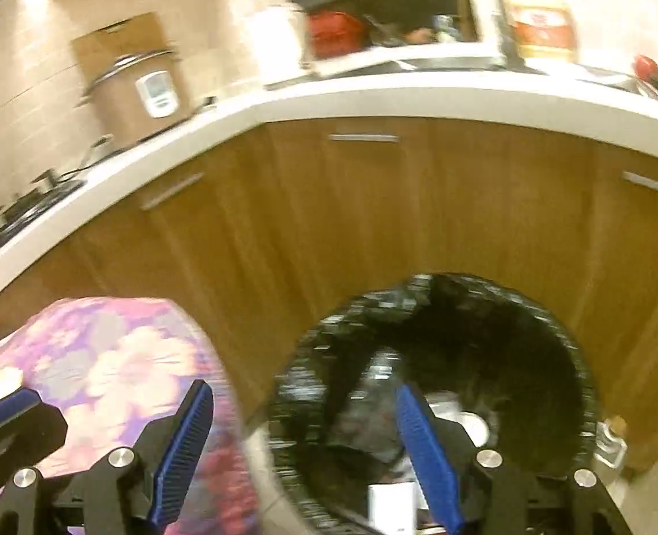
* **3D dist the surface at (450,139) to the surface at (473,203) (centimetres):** 11
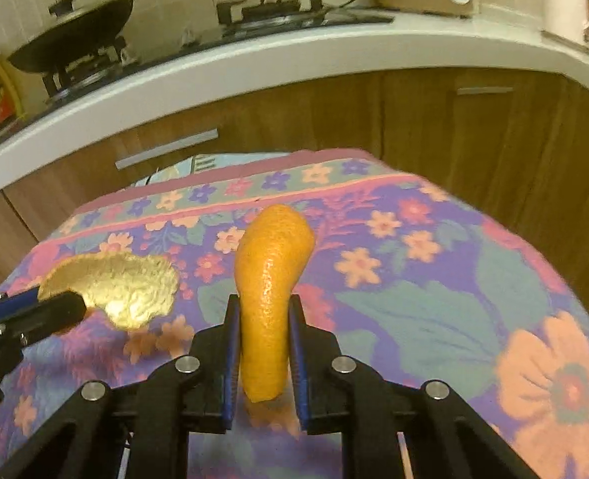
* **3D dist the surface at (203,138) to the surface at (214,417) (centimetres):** 36
